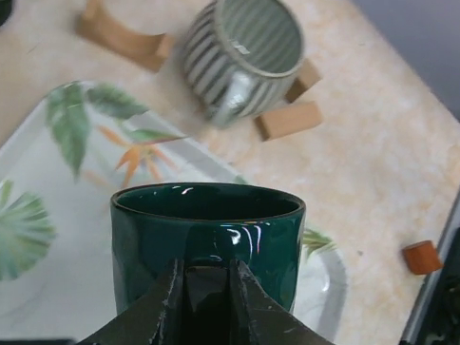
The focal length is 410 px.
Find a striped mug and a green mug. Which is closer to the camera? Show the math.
Striped mug: pixel (232, 75), depth ≈ 32.4 cm
Green mug: pixel (207, 224), depth ≈ 15.0 cm
Comparison: 15.0 < 32.4
Closer to the camera: green mug
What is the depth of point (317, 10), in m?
0.491
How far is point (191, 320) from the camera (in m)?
0.124
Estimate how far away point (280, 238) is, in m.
0.159
